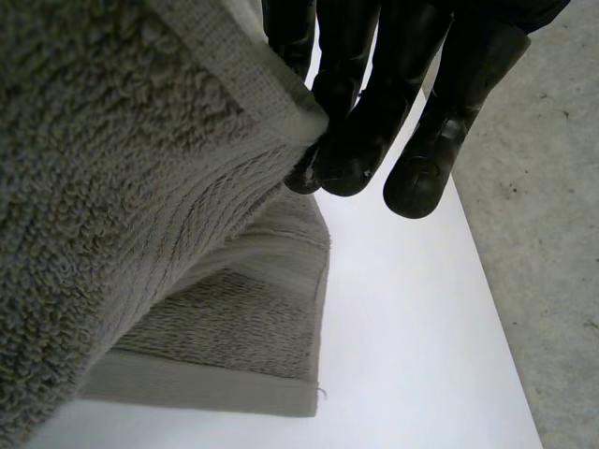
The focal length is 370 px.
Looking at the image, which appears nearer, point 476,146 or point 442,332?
point 442,332

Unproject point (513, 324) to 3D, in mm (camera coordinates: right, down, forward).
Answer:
(320, 152, 540)

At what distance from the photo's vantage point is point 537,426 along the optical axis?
0.519m

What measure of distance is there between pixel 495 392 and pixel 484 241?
0.709 ft

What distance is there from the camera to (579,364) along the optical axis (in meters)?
0.487

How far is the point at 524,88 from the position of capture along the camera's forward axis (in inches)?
20.88

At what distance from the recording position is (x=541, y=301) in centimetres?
51.7

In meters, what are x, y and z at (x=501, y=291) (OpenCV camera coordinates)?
(0.308, 0.105, 0.550)

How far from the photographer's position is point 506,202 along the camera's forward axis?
0.546 metres

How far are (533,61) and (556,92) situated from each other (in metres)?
0.057

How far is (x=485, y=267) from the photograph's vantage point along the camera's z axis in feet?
1.853

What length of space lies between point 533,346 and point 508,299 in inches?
2.77

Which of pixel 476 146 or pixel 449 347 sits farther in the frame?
pixel 476 146

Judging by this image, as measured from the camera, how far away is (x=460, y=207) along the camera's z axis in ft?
1.909

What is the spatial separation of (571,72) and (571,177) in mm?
142

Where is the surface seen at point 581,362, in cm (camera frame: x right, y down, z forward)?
(38.0, 18.8, 48.6)

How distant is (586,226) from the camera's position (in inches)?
19.01

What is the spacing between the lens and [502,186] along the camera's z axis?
1.806ft

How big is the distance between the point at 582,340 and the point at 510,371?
100mm

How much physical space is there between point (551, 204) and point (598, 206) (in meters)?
0.051
